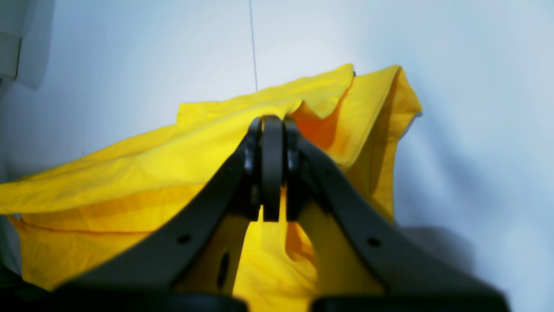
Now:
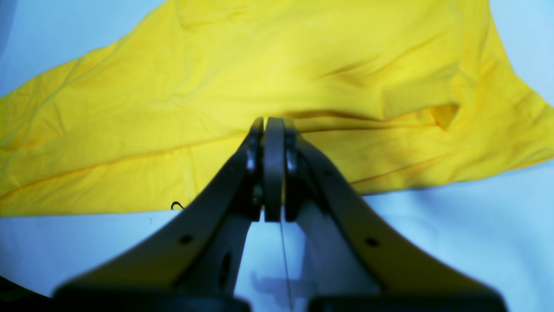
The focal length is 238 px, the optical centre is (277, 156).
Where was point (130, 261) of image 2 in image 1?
on the gripper
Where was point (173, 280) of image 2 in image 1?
on the gripper
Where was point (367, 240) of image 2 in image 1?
on the gripper
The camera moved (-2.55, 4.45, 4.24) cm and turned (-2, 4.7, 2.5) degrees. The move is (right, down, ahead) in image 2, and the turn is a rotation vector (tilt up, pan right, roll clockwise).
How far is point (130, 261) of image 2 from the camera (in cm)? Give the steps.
Match in image 1: it moves with the camera, so can't triangulate
Depth by eye ≈ 5.1 cm
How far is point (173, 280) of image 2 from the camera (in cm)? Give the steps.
Match in image 1: it moves with the camera, so can't triangulate
Depth by eye ≈ 4.7 cm
